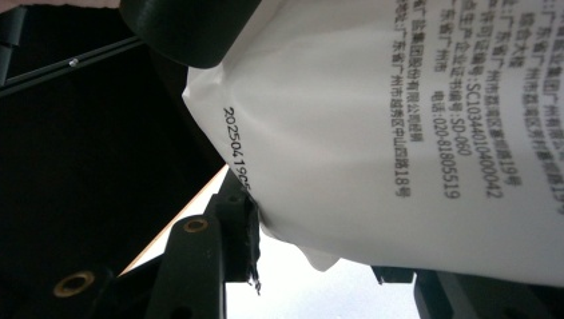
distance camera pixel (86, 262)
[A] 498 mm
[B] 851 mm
[B] 851 mm

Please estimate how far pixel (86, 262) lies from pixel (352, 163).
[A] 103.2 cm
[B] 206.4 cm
[A] 103.2 cm

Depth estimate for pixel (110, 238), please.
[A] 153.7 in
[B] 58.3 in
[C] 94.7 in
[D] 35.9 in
[D] 35.9 in

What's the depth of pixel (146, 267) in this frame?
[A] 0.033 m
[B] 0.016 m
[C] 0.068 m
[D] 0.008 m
[C] 0.068 m

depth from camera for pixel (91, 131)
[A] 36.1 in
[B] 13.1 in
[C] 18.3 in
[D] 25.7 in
[A] 36.1 in

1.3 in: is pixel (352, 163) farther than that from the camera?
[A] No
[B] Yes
[B] Yes

